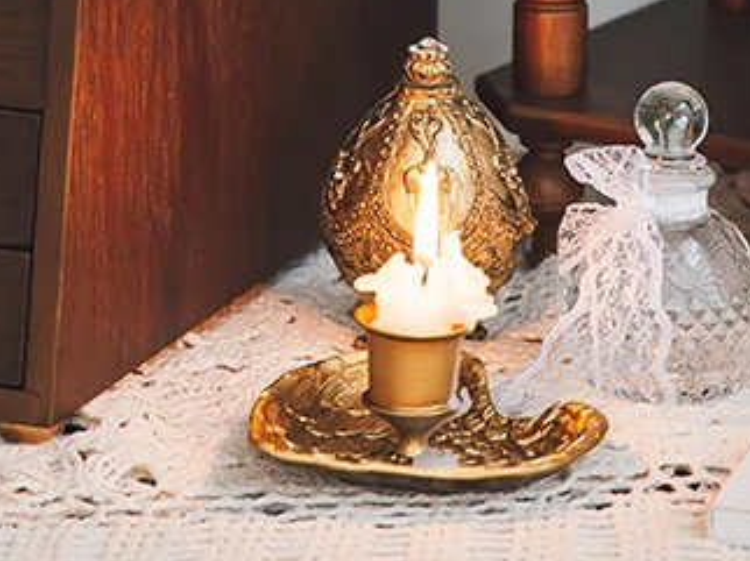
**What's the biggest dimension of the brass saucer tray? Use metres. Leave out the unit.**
0.11

